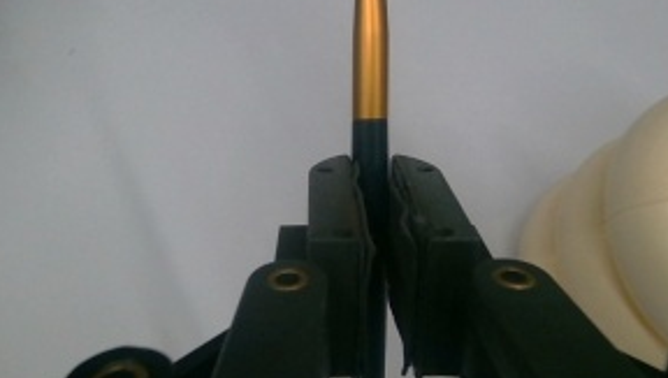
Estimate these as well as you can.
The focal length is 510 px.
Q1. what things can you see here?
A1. there's a black gripper, a thin dark stick with a gold section, and a rounded cream-colored object on a pale surface.

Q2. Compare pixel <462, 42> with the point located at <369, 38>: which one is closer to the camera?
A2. The point located at <369, 38>

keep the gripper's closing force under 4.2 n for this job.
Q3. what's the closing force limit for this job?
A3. 4.2 n

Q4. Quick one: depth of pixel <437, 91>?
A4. 260 mm

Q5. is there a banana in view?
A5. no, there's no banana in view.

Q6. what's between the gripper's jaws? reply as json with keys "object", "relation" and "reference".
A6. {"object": "thin dark stick with a gold section", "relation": "between", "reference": "gripper jaws"}

